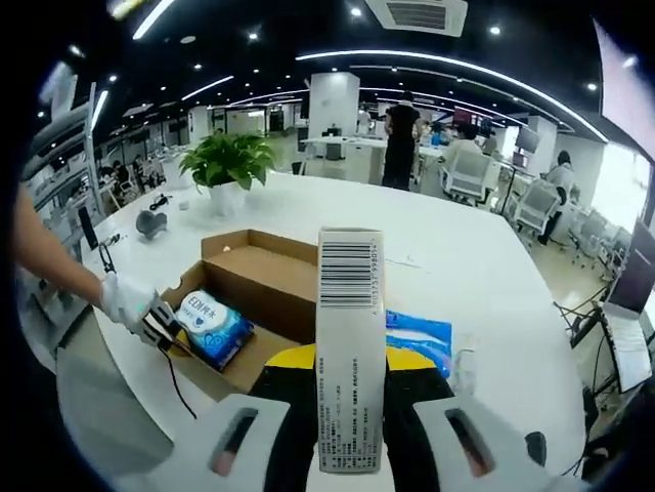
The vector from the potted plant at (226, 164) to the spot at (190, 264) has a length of 13.9 inches.
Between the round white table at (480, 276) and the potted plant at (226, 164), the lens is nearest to the round white table.
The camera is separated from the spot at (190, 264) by 18.5 inches.
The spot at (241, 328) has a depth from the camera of 11.6 inches.
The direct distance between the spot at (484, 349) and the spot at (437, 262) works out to 10.6 inches.
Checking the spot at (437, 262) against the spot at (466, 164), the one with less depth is the spot at (437, 262).
